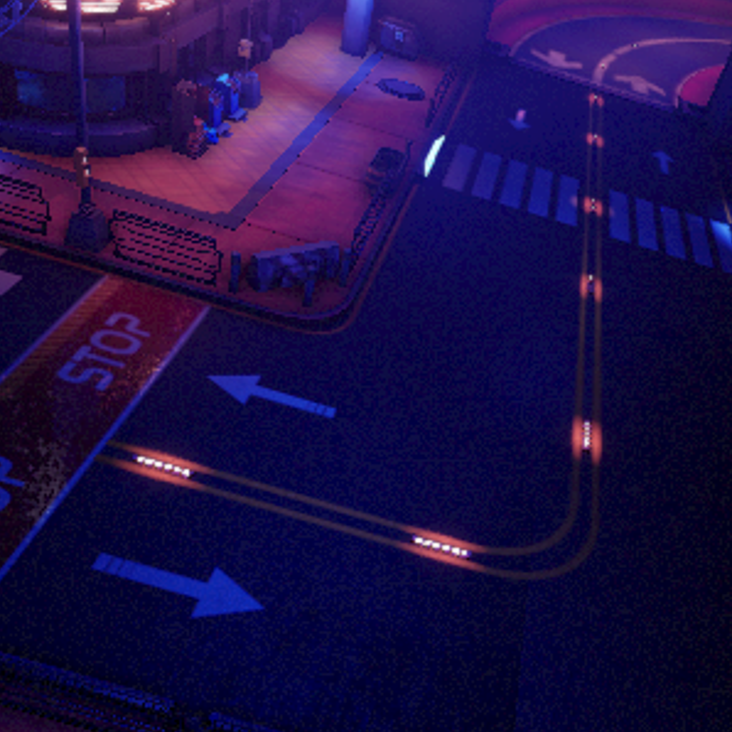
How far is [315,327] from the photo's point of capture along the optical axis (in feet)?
66.7

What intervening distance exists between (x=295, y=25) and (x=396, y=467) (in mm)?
28354

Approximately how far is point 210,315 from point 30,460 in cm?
620

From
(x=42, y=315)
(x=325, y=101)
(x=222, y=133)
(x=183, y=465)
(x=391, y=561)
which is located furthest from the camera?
(x=325, y=101)

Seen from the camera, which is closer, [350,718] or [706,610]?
[350,718]

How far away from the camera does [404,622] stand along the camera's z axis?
526 inches

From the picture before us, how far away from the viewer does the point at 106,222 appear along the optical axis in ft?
72.7

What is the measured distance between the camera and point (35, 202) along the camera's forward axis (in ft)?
73.1

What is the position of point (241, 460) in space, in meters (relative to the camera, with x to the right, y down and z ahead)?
(-2.45, 2.00, 15.99)

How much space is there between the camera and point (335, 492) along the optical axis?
51.5ft

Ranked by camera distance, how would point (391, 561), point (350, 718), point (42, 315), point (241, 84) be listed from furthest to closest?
point (241, 84)
point (42, 315)
point (391, 561)
point (350, 718)

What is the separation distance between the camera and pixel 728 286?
27.3m

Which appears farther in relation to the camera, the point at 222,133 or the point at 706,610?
the point at 222,133

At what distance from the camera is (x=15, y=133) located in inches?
950

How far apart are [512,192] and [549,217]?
191 centimetres

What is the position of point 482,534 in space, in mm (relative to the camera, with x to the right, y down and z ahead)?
(2389, 3457, 15447)

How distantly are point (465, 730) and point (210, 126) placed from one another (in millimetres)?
21490

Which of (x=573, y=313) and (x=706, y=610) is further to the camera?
(x=573, y=313)

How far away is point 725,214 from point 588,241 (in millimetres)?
8887

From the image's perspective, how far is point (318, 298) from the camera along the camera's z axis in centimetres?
2112

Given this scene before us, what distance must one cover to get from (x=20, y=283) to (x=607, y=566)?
14.8 meters

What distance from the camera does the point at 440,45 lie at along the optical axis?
40.5m

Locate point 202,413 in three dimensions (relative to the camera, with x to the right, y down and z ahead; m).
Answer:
(-3.39, 1.12, 16.93)
